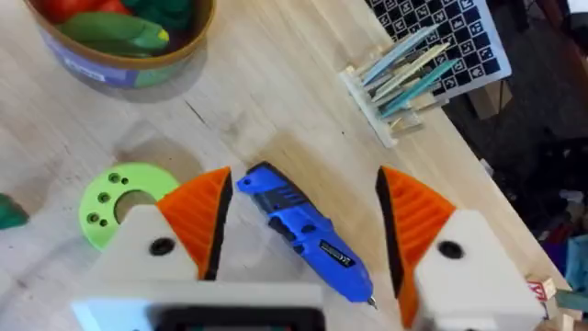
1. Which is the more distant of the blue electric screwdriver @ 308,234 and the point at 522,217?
The point at 522,217 sits farther back.
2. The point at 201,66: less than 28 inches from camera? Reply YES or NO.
YES
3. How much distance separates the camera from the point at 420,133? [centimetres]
About 53.2 centimetres from the camera.
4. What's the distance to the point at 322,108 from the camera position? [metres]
0.452 metres or so.
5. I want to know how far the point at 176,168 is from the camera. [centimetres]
The depth is 35.4 centimetres.
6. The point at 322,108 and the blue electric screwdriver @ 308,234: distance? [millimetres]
Estimated: 174 millimetres.
